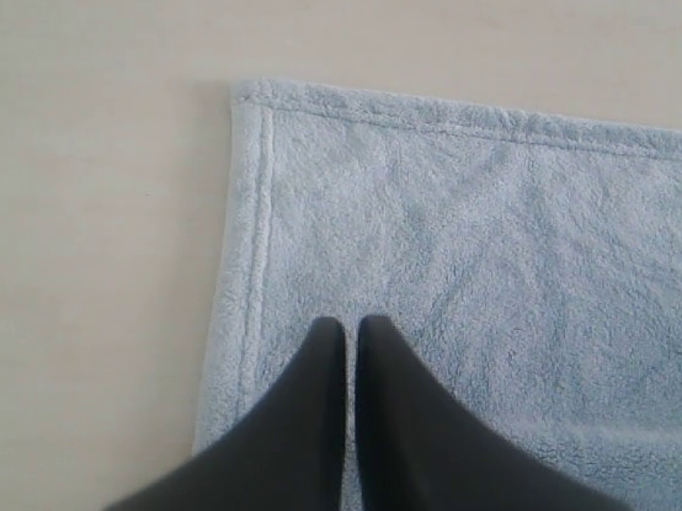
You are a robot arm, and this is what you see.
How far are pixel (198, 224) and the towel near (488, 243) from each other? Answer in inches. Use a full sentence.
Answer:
The straight-line distance between pixel (198, 224) and the towel near (488, 243) is 5.6 in.
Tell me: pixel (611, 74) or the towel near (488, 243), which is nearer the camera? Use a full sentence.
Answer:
The nearer to the camera, of pixel (611, 74) and the towel near (488, 243), is the towel near (488, 243).
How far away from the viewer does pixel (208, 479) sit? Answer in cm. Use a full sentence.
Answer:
Pixel (208, 479) is at a depth of 6.3 cm.
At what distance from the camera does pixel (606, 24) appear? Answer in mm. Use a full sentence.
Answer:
Pixel (606, 24) lies at roughly 399 mm from the camera.
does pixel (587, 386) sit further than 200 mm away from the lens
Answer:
yes
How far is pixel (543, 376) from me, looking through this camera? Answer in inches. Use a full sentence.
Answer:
Seen from the camera, pixel (543, 376) lies at a depth of 10.8 in.
